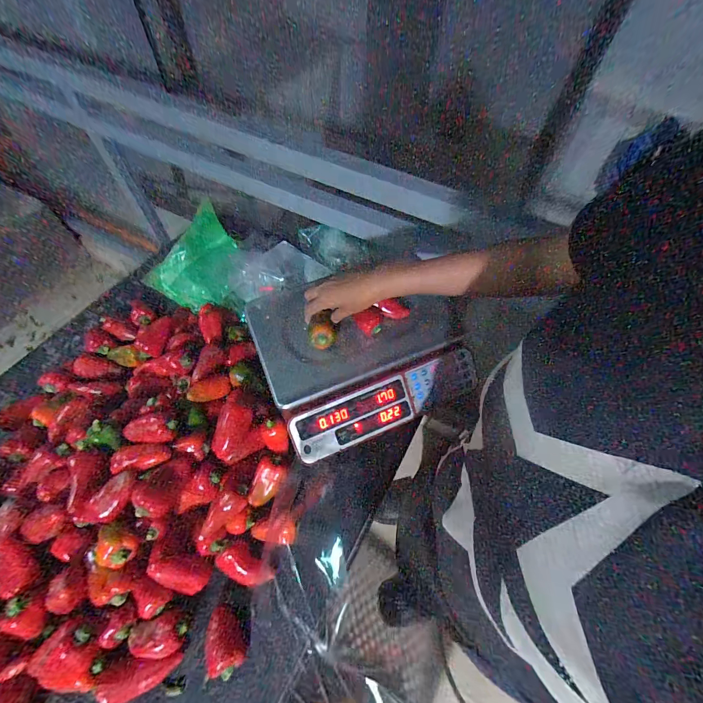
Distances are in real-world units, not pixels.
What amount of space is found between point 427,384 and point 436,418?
0.064m

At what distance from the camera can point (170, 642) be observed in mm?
434

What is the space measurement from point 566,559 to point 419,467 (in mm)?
413

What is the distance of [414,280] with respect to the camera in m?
0.474

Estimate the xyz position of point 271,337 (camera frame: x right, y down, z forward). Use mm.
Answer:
(-138, -24, 584)

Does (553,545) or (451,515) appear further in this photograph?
(451,515)

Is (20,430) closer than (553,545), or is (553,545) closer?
(553,545)

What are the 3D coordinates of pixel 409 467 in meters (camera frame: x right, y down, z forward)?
(0.102, 0.202, 0.591)

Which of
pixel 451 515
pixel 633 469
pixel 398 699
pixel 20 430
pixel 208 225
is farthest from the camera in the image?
pixel 208 225

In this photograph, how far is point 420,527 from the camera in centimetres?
54.3

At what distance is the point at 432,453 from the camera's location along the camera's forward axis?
23.48 inches

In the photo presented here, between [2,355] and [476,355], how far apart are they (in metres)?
1.825

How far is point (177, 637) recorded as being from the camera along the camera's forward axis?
17.35 inches

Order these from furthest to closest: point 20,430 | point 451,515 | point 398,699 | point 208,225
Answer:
point 208,225 → point 20,430 → point 398,699 → point 451,515

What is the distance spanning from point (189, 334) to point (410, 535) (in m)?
0.523

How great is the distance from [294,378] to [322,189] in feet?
1.381

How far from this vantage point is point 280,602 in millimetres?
477

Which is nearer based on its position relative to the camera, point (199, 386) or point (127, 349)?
point (199, 386)

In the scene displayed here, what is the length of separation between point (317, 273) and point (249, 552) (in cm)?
55.8

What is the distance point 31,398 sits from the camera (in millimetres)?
588

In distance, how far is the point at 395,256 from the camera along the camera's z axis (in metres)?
0.780

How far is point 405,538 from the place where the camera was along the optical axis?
53.5cm

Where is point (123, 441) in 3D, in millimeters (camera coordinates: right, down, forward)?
(-343, 135, 510)
